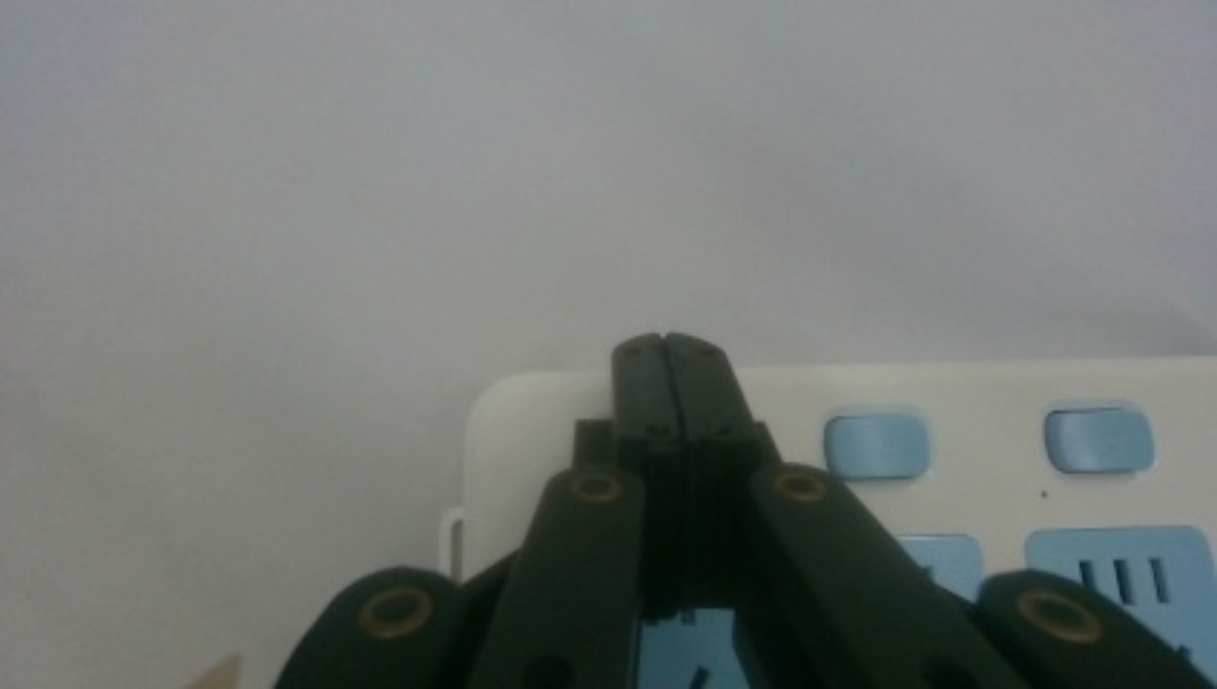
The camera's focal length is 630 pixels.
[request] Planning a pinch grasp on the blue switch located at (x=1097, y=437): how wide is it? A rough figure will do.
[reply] Width-wise, the blue switch located at (x=1097, y=437) comes in at 11 mm.
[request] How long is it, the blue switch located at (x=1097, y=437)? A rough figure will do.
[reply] The real-world length of the blue switch located at (x=1097, y=437) comes to approximately 19 mm.
